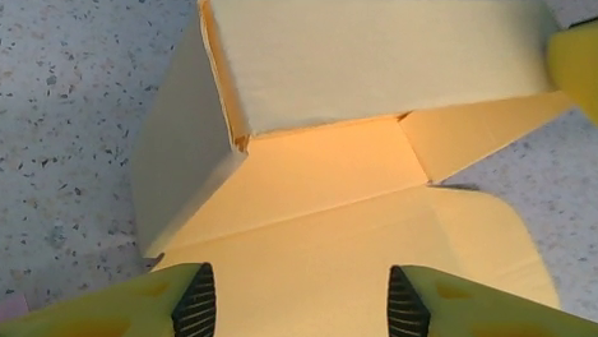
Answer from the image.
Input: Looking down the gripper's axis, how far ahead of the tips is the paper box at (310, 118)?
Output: about 40 millimetres
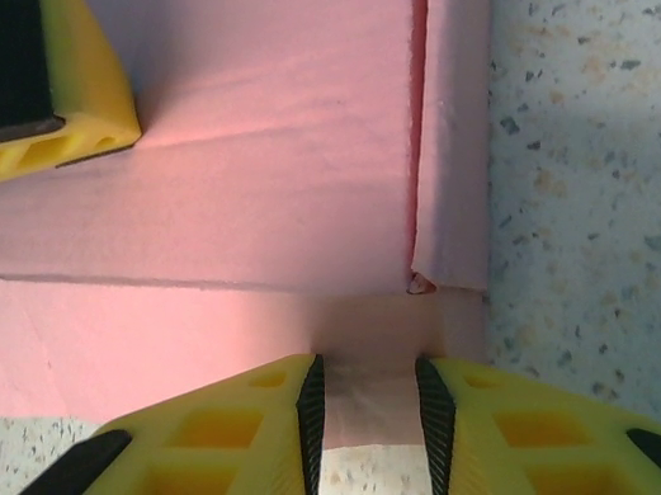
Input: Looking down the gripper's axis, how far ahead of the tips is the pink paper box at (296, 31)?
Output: about 38 millimetres
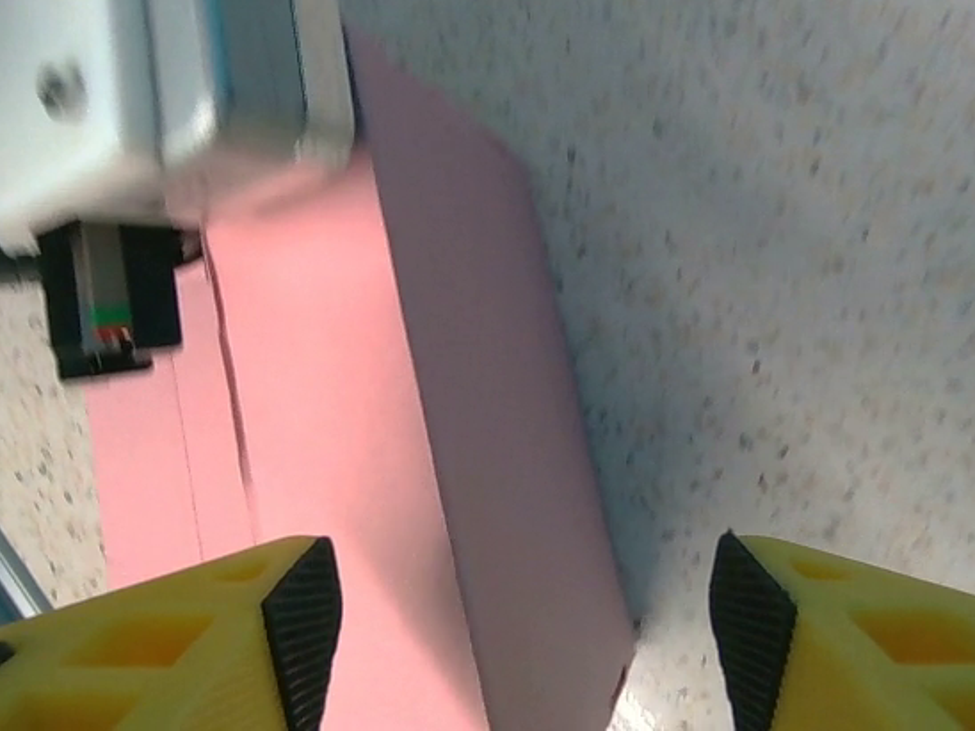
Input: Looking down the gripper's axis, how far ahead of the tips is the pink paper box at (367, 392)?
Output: about 32 millimetres
